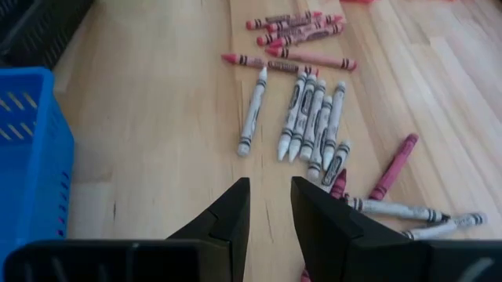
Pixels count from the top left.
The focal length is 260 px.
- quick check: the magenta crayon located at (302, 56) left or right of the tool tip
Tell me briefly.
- Right, judging by the image.
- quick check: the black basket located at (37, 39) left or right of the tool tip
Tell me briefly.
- Left, judging by the image.
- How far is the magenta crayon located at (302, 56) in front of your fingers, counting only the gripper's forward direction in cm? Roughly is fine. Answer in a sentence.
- The magenta crayon located at (302, 56) is 17 cm ahead.
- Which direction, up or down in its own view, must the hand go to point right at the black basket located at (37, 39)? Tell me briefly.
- Up.
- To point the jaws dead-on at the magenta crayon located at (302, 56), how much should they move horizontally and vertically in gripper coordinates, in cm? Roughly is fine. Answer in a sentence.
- In the end effector's frame, pointing the fingers straight at the magenta crayon located at (302, 56) calls for a shift of 4 cm to the right and 5 cm up.
